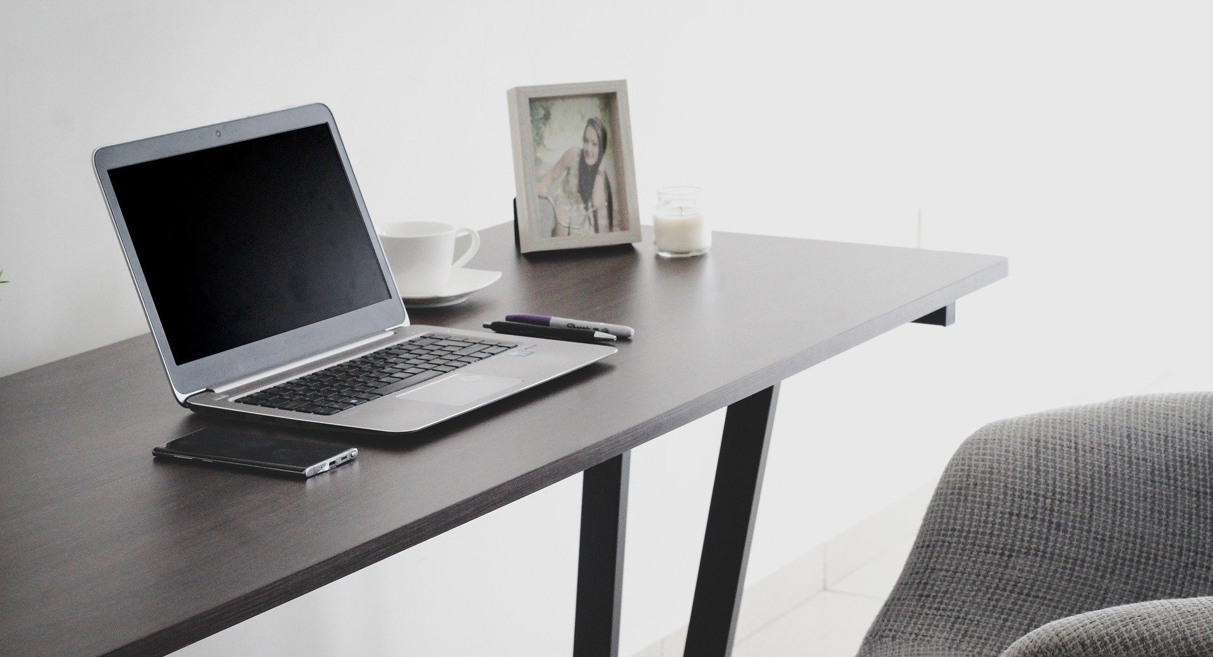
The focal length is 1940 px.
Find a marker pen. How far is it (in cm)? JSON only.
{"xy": [574, 324], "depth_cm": 182.7}
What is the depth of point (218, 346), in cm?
174.5
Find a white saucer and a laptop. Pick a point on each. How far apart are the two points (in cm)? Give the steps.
White saucer: at (453, 289), depth ≈ 200.5 cm
Laptop: at (294, 286), depth ≈ 182.9 cm
Difference across the image ≈ 13.6 cm
Depth difference = 200.5 - 182.9 = 17.6 cm
Total distance = sqrt(difference across the image^2 + depth difference^2) = sqrt(13.6^2 + 17.6^2) = 22.2 cm
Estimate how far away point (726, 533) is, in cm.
219.9
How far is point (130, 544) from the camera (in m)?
1.431
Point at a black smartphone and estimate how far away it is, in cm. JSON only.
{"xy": [258, 452], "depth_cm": 156.4}
